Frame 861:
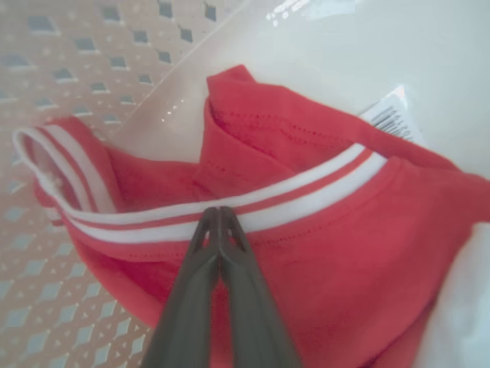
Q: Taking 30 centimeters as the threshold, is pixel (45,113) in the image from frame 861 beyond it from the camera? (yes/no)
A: No
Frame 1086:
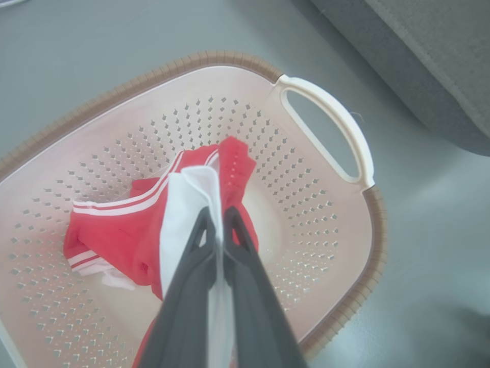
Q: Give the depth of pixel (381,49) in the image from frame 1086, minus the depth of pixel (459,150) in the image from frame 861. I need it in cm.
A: 14.8 centimeters
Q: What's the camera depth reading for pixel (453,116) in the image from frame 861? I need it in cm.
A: Approx. 15.0 centimeters
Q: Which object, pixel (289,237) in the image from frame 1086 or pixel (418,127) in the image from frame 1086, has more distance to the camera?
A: Pixel (418,127) in the image from frame 1086
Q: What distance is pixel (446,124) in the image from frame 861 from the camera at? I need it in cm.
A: Approx. 15.3 centimeters
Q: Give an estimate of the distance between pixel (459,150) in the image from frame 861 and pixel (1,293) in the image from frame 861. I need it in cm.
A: Approx. 26.1 centimeters
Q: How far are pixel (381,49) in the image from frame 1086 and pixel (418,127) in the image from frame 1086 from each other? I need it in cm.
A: Approx. 12.1 centimeters
